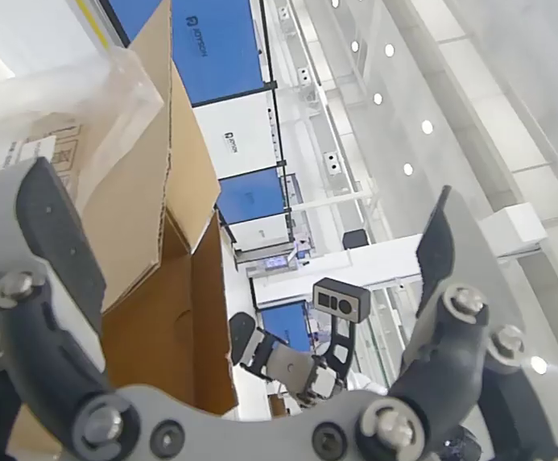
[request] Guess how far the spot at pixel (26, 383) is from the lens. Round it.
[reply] Approximately 7 cm.
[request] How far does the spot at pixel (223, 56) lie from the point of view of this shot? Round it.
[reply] Maybe 287 cm.
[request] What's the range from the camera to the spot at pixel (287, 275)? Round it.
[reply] Maybe 695 cm.
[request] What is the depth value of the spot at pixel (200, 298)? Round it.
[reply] The camera is 55 cm from the spot at pixel (200, 298).
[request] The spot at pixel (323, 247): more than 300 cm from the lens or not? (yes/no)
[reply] Yes.
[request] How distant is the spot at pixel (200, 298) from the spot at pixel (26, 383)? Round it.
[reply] Just about 49 cm.
